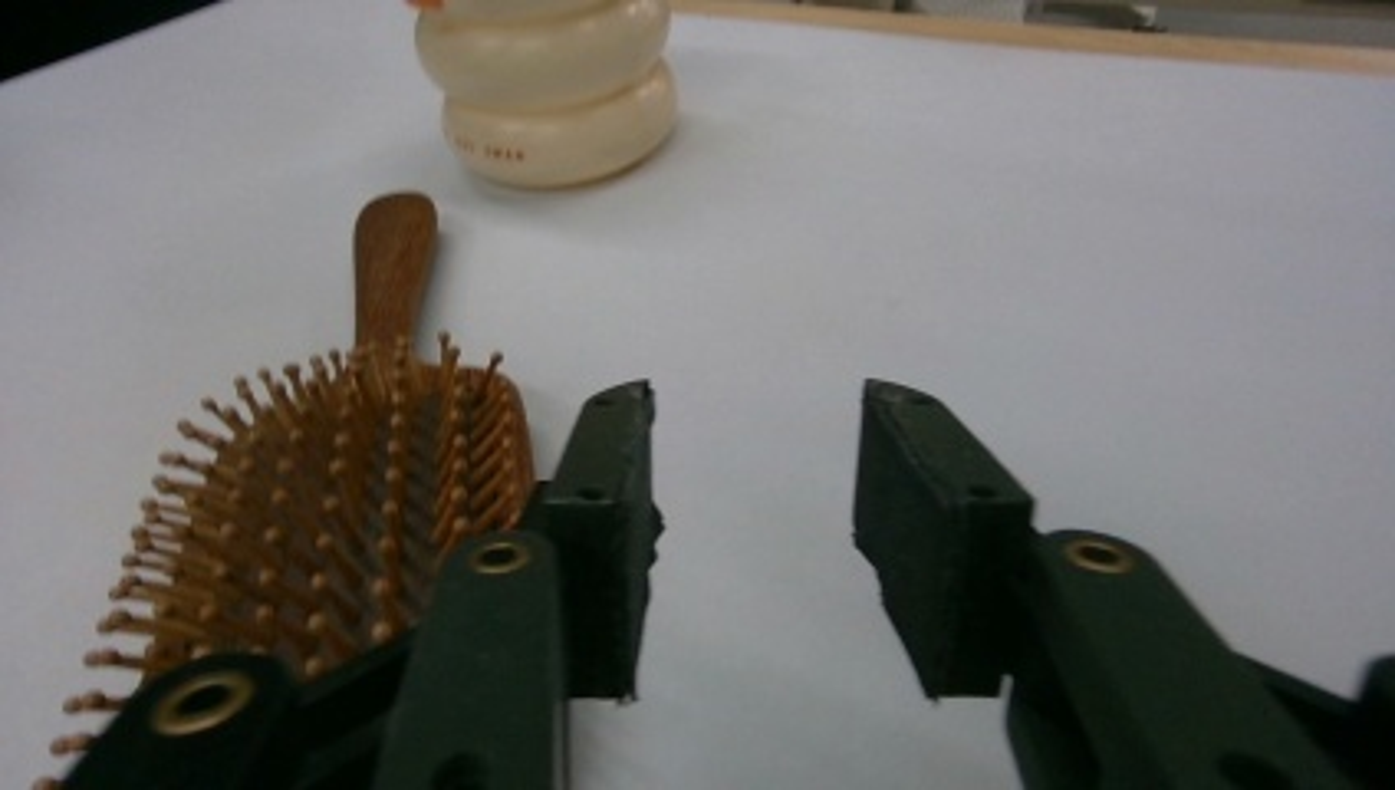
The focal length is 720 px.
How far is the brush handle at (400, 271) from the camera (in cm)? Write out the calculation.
Real size ≈ 2.4 cm
Endpoints: (356, 271), (429, 271)
Apparent size = 429 − 356 = 73 px
Depth = focal length × real size ÷ apparent size = 720 × 2.4 ÷ 73 = 23.7 cm
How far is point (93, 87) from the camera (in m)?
0.443
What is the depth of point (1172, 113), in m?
0.299
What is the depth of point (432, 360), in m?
0.228
